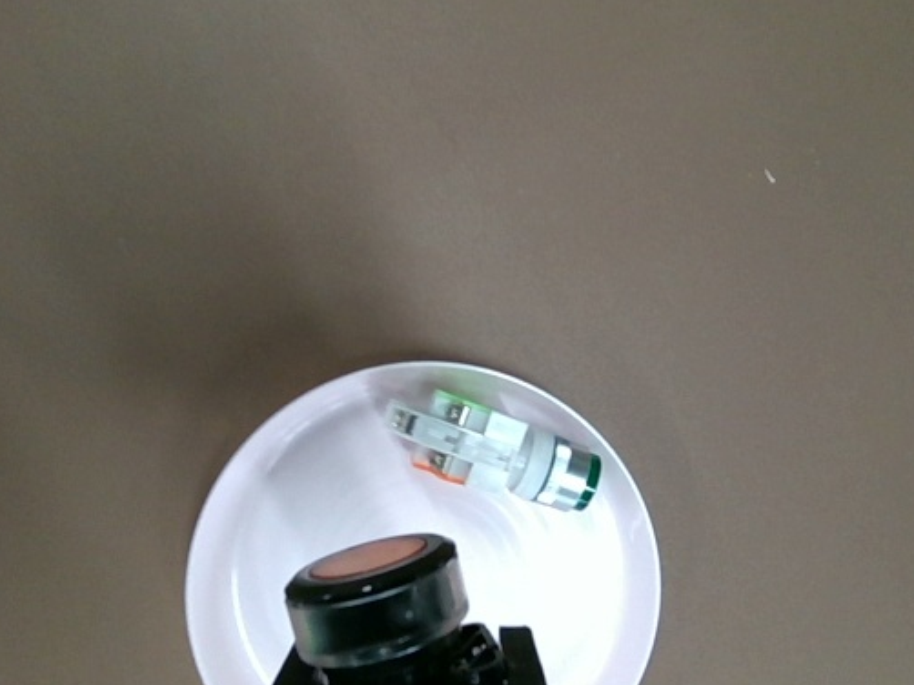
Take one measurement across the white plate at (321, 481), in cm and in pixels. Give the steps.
Physical span ≈ 17.8 cm
Opposite edges: (196, 531), (653, 537)
Apparent span = √((653 − 196)² + (537 − 531)²) = 457 px
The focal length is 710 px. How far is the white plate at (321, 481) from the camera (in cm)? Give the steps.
Depth = focal length × physical span ÷ apparent span = 710 × 17.8 ÷ 457 = 27.7 cm
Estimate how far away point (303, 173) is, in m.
0.274
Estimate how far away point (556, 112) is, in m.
0.279
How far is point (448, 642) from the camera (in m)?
0.134
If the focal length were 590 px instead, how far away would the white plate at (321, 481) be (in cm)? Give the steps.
Depth = focal length × physical span ÷ apparent span = 590 × 17.8 ÷ 457 = 23.0 cm
